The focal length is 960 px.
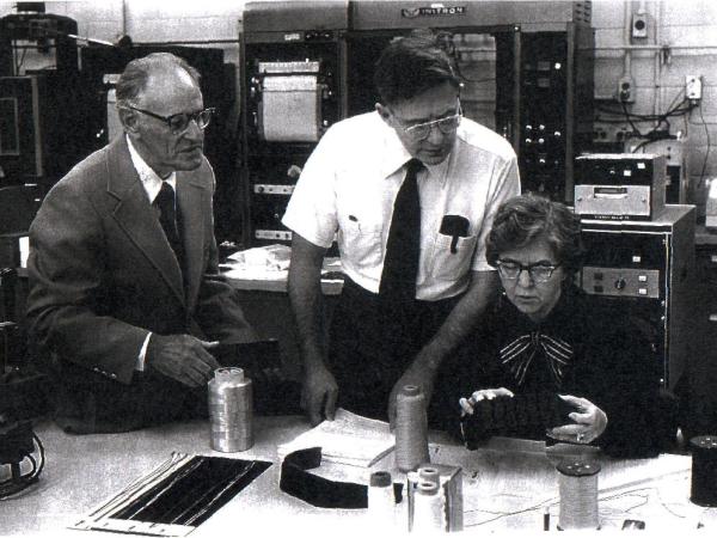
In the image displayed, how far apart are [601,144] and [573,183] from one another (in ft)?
2.15

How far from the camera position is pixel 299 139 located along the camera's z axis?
4.09m

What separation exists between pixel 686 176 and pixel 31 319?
3.10 meters

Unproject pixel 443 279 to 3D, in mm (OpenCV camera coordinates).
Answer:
(199, 24, 2240)

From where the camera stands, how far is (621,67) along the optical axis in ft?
14.4

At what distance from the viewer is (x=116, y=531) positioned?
150 centimetres

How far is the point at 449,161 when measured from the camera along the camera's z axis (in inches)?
87.5

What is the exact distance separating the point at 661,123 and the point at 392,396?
9.46 feet

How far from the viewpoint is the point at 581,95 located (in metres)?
3.95

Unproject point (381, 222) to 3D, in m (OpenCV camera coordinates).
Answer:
(0.05, -0.11, 2.24)

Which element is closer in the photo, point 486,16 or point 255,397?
point 255,397

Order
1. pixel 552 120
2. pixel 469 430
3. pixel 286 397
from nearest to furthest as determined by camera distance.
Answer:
pixel 469 430, pixel 286 397, pixel 552 120

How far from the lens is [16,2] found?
497 centimetres

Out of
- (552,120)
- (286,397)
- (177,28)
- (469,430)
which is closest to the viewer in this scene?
(469,430)

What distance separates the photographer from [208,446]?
6.19 feet

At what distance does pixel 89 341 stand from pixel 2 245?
1.45m

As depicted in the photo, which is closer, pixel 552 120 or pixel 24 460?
pixel 24 460

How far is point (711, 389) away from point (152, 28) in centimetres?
335

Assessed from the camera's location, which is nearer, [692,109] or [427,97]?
[427,97]

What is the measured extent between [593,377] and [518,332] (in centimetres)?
20

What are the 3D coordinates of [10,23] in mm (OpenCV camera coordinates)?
(-1508, -1063, 4172)

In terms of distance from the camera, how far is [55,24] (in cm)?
422

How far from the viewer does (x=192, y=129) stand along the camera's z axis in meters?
2.06
